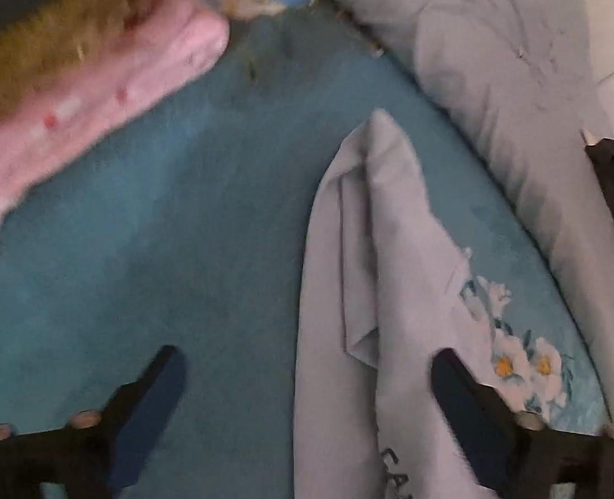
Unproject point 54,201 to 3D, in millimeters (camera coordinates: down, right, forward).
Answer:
(-25, -133, 142)

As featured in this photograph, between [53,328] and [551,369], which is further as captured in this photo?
[551,369]

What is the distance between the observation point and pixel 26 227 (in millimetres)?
132

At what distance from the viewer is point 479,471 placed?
0.068 meters

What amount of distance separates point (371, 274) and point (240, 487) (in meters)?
0.139

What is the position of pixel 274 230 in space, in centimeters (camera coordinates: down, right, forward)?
(-1.1, -1.8, 19.3)

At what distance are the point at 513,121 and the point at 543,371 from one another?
258mm

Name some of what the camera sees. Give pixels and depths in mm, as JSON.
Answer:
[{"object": "grey floral duvet", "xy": [495, 28], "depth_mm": 375}, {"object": "pale lilac garment", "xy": [355, 307], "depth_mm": 189}, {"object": "teal bedspread", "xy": [132, 251], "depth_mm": 156}]

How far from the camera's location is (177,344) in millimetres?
152

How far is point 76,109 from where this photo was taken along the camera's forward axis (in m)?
0.140

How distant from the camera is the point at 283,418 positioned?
0.529 ft

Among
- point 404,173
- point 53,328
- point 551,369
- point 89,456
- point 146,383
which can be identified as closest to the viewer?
point 89,456

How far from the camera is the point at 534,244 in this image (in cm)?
32.0

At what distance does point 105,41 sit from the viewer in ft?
0.419

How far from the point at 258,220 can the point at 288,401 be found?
0.329 ft

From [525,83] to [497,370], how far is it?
38.5 centimetres

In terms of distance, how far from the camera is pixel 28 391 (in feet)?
0.361

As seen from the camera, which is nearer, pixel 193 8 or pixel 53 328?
pixel 53 328
